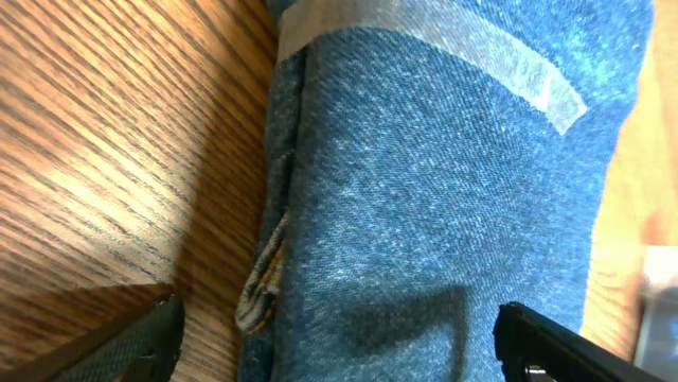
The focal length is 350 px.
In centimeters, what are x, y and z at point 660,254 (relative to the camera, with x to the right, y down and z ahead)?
(39.5, 7.6, 42.1)

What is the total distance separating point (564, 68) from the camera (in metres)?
0.101

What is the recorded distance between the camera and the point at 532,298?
0.392 feet

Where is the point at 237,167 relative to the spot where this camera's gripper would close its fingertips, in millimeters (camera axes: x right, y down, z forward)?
(-31, -42, 12)

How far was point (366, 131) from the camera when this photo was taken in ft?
0.229

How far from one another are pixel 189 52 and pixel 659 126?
566 millimetres

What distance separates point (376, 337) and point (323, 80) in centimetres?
5.7

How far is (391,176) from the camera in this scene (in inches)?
2.91

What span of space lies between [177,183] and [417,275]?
70 mm

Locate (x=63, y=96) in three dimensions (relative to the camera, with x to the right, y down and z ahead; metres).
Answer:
(-0.066, -0.023, 0.081)

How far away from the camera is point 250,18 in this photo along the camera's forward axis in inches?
4.22

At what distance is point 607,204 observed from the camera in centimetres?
32.6

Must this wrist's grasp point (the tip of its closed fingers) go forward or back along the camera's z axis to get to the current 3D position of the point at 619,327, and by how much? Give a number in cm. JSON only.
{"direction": "forward", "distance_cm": 27.2}

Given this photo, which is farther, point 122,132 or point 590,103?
point 590,103

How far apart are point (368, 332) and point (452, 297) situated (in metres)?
0.029

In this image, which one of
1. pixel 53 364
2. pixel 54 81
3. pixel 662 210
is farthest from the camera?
pixel 662 210

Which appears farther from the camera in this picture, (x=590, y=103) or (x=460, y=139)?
(x=590, y=103)

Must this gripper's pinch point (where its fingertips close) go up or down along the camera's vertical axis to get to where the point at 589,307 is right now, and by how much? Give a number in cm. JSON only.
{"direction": "down", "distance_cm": 6.9}

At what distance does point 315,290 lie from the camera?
0.067 meters

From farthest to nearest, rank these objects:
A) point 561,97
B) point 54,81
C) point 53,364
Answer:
1. point 561,97
2. point 54,81
3. point 53,364

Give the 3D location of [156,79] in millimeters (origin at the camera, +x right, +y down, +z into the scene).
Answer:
(-50, -31, 92)

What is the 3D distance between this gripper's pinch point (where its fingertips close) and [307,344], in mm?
30

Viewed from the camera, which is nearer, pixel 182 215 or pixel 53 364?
pixel 53 364

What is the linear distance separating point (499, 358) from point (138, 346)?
0.298ft

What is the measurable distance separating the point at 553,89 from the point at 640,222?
0.421 metres

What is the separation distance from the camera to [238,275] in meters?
0.109

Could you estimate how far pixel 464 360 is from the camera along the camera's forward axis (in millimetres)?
98
